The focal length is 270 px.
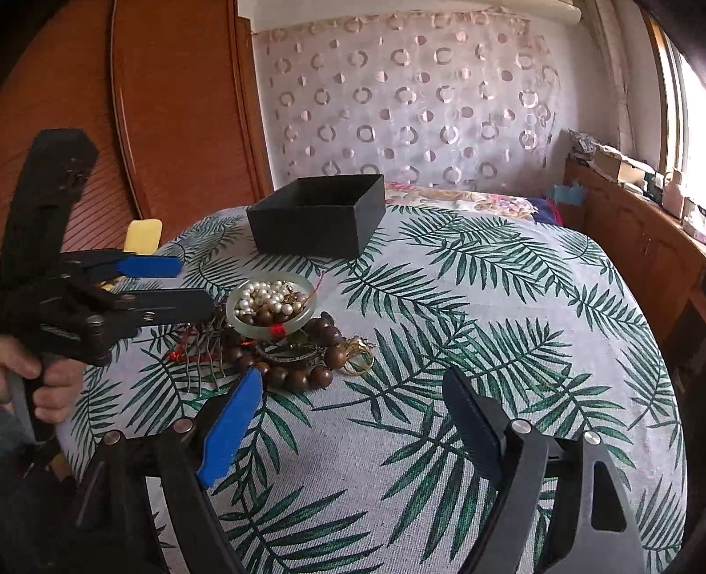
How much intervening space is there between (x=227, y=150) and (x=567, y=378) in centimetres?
141.8

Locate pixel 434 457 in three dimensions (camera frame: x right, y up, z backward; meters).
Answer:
(0.041, -0.086, -0.115)

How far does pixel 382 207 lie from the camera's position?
339mm

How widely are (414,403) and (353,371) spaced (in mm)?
44

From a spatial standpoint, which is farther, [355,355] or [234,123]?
[234,123]

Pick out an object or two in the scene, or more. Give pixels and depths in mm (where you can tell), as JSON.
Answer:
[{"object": "gold ring", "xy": [360, 357]}, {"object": "pale green bangle", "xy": [271, 310]}, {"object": "open black box", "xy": [318, 217], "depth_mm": 256}, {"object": "wooden wardrobe", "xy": [176, 110], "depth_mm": 749}, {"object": "floral blanket", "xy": [465, 201], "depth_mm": 1178}]

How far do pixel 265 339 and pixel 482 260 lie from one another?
214 mm

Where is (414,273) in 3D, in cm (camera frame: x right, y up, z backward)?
(5.5, 1.2, -24.4)

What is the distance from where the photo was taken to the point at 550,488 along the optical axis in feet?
0.272

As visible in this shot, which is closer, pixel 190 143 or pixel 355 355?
pixel 355 355

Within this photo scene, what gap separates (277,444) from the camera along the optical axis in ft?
0.420

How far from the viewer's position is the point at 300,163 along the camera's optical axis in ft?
7.088

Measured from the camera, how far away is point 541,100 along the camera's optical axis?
49.47 inches

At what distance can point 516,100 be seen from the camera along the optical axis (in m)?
1.338

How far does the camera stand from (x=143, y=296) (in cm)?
10.1

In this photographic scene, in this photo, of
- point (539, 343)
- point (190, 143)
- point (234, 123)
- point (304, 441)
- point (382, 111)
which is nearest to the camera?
point (304, 441)

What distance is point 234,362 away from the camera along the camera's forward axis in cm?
17.2
